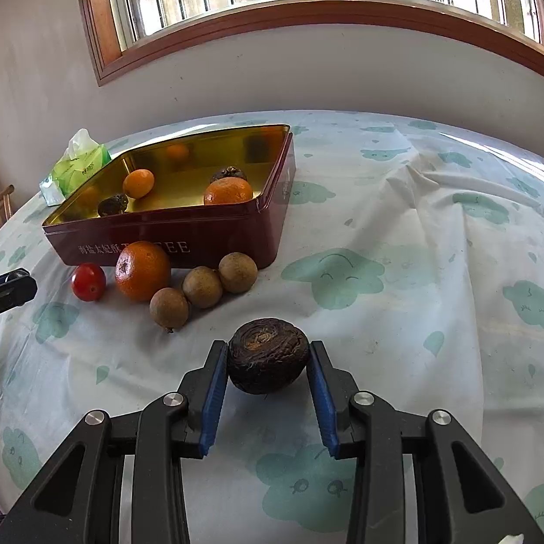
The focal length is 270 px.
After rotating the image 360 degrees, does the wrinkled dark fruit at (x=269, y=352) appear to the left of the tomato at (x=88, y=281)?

no

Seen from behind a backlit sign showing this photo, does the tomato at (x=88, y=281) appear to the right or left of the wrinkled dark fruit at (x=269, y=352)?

right

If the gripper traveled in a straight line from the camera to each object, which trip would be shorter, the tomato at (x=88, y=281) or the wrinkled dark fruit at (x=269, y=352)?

the wrinkled dark fruit

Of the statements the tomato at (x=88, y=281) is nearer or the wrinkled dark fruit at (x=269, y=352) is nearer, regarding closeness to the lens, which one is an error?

the tomato is nearer

